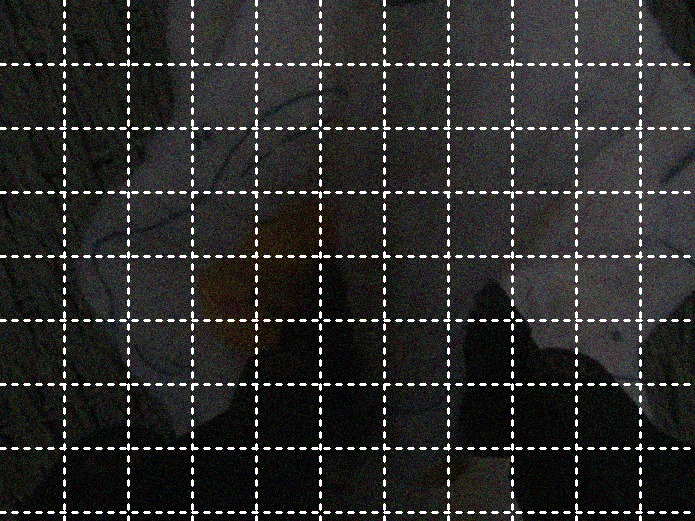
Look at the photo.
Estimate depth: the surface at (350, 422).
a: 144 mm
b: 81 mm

b

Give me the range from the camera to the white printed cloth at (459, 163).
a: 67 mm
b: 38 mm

a

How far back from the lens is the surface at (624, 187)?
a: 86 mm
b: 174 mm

a

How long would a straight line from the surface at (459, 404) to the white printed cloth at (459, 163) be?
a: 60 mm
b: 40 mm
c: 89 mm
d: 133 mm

b

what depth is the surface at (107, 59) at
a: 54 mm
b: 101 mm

b

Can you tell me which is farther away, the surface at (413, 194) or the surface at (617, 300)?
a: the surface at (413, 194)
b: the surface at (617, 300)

b

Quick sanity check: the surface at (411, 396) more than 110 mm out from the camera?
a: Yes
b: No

b

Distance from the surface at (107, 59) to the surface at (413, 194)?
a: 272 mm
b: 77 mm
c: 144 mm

b

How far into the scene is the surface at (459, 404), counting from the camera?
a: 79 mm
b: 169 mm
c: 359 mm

a

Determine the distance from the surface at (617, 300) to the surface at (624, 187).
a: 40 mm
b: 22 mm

b

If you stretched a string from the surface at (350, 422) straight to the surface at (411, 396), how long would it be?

13 mm

